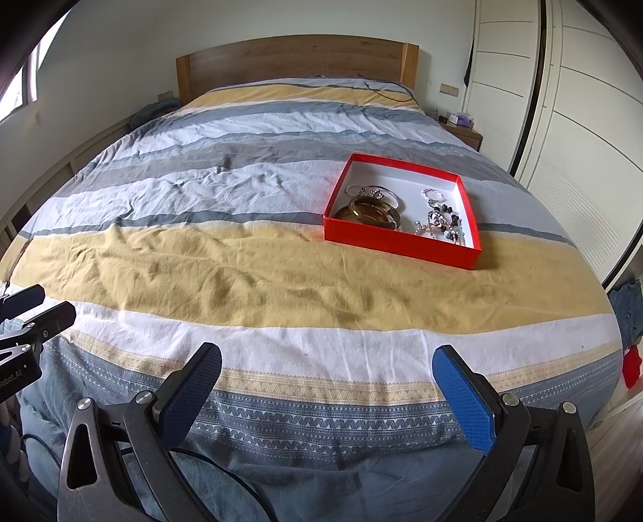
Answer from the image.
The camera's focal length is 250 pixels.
(1) At what distance from the camera does pixel (352, 81) appear? Report lengths in centimetres. Format: JSON
Solution: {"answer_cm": 124.5}
(2) What is the distance between pixel (458, 395) and pixel (490, 179), measured point to point? Report lengths in centimetres. Format: JSON
Solution: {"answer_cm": 60.2}
(3) Does pixel (413, 125) sit beyond the 200 centimetres mark from the camera? Format: JSON
Solution: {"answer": false}
(4) Please tell me the depth of pixel (458, 395) as seen from the camera. Report lengths in centimetres. Format: JSON
Solution: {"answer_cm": 7.5}
(5) I need to know: is pixel (512, 182) nearer the camera than pixel (205, 300) is? Format: JSON
Solution: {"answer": false}
(6) Range to pixel (490, 179)? Report lengths in centimetres. Format: JSON
Solution: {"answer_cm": 48.0}
